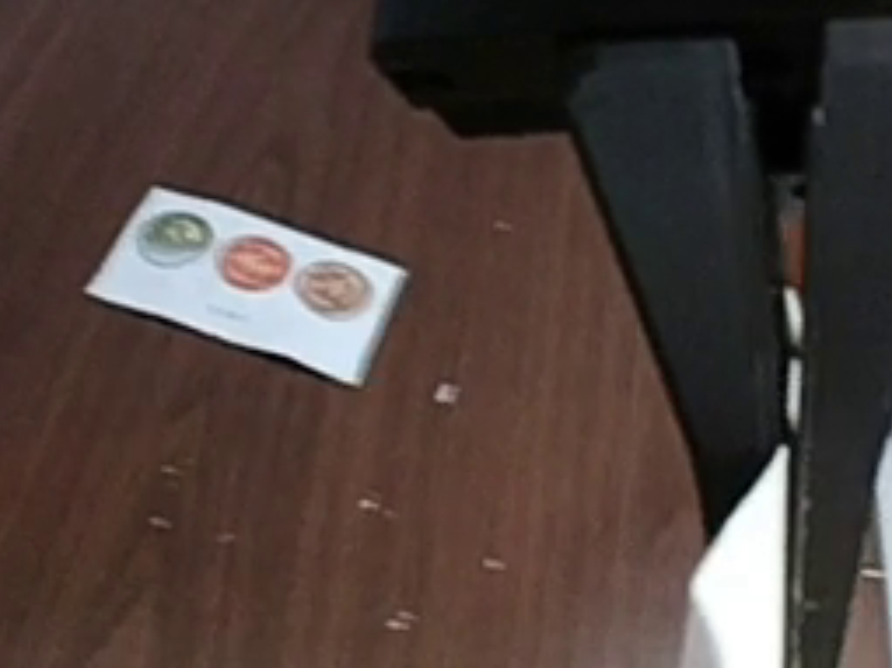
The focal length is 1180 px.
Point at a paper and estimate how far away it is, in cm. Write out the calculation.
Location: (204, 267)
Edge pixels: (120, 238), (382, 327)
Apparent size = √((382 - 120)² + (327 - 238)²) = 277 px
Actual size ≈ 11.8 cm
Depth = focal length · actual size / apparent size = 1180 · 11.8 / 277 = 50.3 cm
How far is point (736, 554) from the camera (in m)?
0.114
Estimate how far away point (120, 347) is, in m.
0.439
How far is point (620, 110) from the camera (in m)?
0.124
